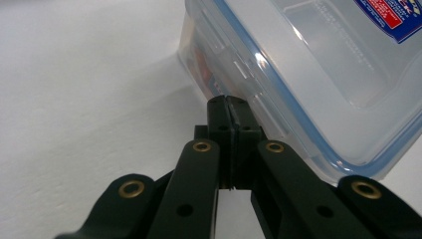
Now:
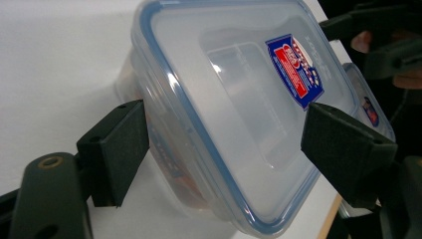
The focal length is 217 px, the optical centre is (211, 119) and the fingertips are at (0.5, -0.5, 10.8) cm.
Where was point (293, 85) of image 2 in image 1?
[378, 14]
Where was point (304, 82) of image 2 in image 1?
[395, 10]
